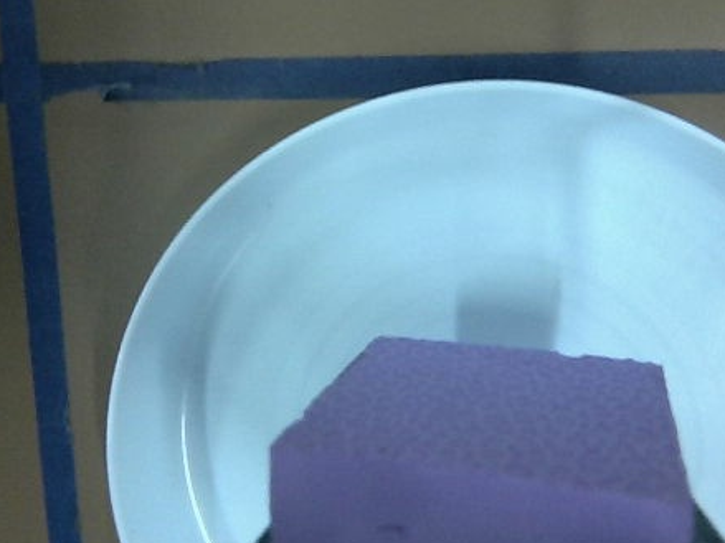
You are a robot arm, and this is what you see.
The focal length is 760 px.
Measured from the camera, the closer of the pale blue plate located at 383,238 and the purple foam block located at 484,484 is the purple foam block.
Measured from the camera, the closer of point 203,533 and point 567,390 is point 567,390.
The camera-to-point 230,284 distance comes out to 20.6 cm.
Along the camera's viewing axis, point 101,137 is 20.4 cm out.
